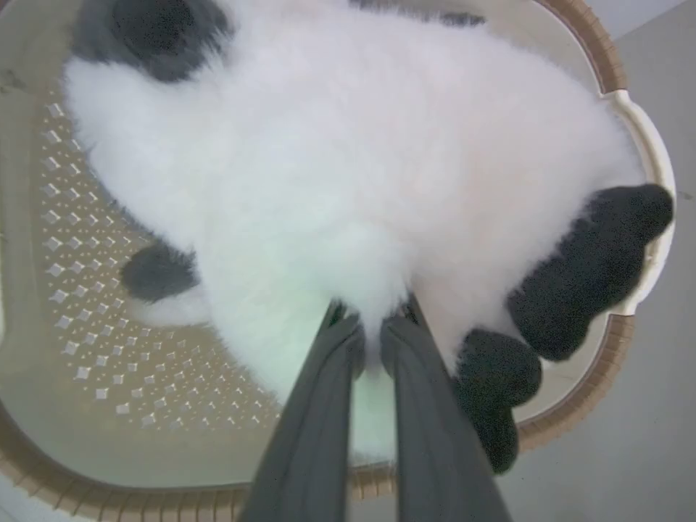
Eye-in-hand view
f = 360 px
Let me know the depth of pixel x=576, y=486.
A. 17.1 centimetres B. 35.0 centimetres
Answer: B
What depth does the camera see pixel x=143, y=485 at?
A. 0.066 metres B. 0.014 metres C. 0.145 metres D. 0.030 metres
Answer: C
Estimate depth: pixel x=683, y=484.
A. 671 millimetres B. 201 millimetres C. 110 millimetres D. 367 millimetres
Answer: D
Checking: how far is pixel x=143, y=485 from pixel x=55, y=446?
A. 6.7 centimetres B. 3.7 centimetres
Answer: B
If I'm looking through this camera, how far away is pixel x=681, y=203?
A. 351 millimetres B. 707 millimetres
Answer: A
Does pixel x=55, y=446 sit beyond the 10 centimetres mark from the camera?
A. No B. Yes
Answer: B
